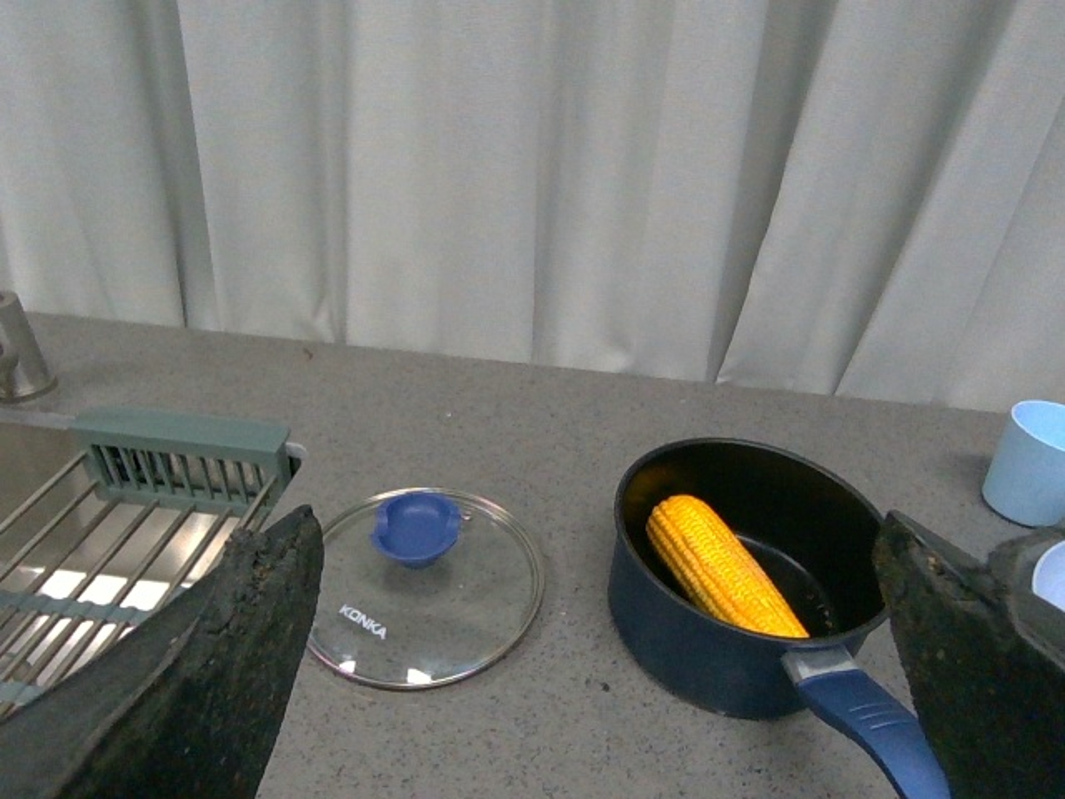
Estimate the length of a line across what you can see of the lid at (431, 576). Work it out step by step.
Real size ≈ 12.5 cm
Edge pixels: (416, 688), (443, 490)
Size in the image = sqrt((443 - 416)^2 + (688 - 490)^2) = 200 px
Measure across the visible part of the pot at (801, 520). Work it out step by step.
Real size ≈ 15.7 cm
Edge pixels: (749, 717), (851, 486)
Size in the image = sqrt((851 - 749)^2 + (717 - 486)^2) = 253 px
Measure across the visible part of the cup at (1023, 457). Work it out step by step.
Real size ≈ 10.3 cm
Edge pixels: (1023, 401), (1023, 525)
Size in the image = 525 - 401 = 124 px
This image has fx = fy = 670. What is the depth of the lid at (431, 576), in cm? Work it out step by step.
Distance from the camera = focal length * real size / size in the image = 670 * 12.5 / 200 = 41.9 cm
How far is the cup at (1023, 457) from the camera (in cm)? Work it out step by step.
Distance from the camera = focal length * real size / size in the image = 670 * 10.3 / 124 = 55.7 cm
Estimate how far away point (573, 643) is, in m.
0.425
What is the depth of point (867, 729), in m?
0.286
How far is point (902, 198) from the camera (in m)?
0.594
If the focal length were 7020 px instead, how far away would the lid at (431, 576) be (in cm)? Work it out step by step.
Distance from the camera = focal length * real size / size in the image = 7020 * 12.5 / 200 = 438.8 cm
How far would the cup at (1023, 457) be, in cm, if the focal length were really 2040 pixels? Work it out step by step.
Distance from the camera = focal length * real size / size in the image = 2040 * 10.3 / 124 = 169.5 cm
